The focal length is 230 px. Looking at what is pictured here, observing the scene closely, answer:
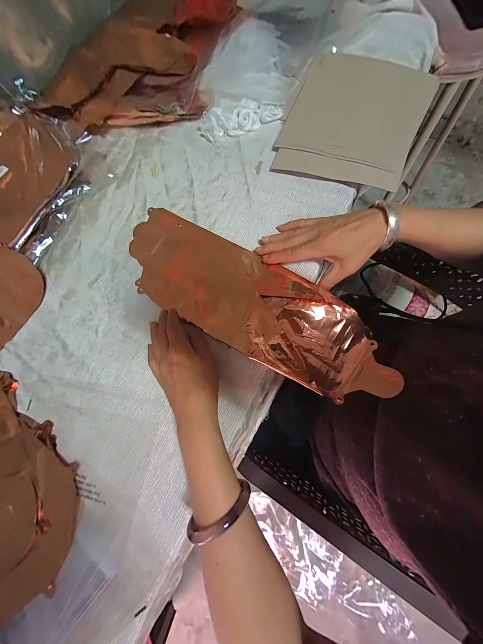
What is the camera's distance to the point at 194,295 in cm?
33.9

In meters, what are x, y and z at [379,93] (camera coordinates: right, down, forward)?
(0.234, -0.387, 0.391)

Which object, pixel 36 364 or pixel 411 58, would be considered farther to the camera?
pixel 411 58

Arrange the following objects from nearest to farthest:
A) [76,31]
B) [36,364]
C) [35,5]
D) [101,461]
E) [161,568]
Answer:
1. [161,568]
2. [101,461]
3. [36,364]
4. [35,5]
5. [76,31]

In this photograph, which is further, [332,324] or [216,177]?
[216,177]

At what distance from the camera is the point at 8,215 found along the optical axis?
35.9cm

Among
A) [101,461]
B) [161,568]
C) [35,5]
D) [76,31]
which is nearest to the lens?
[161,568]

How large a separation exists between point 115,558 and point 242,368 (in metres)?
0.255

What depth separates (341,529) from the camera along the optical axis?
0.348m

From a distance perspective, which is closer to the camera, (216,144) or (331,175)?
(331,175)

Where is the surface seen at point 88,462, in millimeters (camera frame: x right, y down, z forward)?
(-197, 181, 297)

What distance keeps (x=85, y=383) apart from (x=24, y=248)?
240 mm

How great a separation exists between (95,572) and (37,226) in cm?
48.1

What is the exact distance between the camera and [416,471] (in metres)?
0.206

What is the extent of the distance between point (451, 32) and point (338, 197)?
16.33 inches

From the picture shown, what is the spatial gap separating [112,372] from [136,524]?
0.186 meters

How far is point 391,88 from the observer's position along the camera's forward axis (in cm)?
38.7

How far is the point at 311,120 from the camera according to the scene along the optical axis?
0.420 m

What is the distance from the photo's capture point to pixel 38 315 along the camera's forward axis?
0.361 metres

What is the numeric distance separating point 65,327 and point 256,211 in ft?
1.149

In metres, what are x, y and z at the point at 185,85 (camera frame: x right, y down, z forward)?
(-0.102, -0.429, 0.419)

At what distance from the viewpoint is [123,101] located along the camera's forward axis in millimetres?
410

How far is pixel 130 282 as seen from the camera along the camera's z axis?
0.369m
